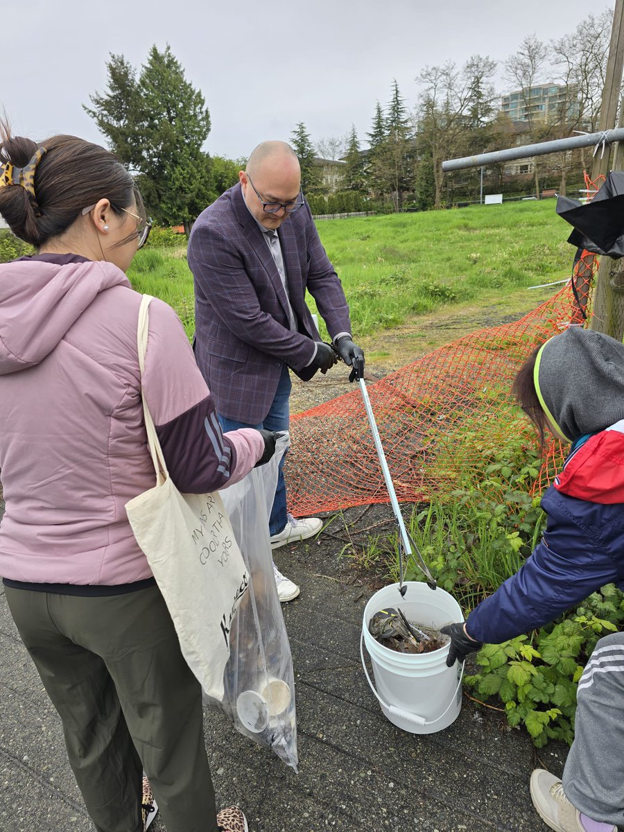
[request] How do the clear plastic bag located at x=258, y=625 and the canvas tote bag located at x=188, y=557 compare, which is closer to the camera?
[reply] The nearer one is the canvas tote bag.
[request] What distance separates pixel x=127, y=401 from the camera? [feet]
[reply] Roughly 3.5 ft.
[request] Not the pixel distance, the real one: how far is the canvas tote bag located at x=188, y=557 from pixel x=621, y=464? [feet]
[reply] Just about 2.8 ft.
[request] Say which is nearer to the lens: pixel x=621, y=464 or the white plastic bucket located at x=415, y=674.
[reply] I'd say pixel x=621, y=464.
